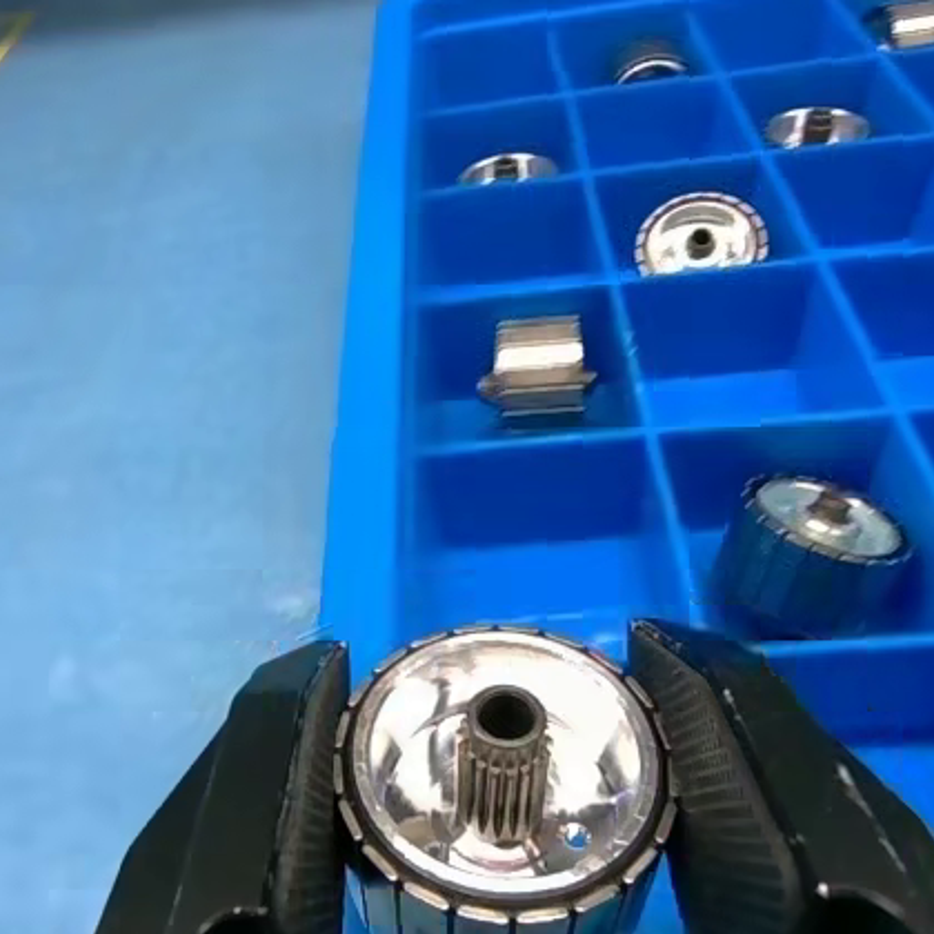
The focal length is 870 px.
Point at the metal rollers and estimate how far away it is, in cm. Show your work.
Position in the image: (505, 803)
Opposite edges: (341, 811), (674, 811)
Span in pixels = 674 − 341 = 333 px
Physical span ≈ 3.3 cm
Distance = focal length × physical span ÷ span in pixels = 870 × 3.3 ÷ 333 = 8.6 cm
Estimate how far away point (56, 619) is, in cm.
24.8
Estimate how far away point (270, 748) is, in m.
0.077
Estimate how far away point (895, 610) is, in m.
0.184
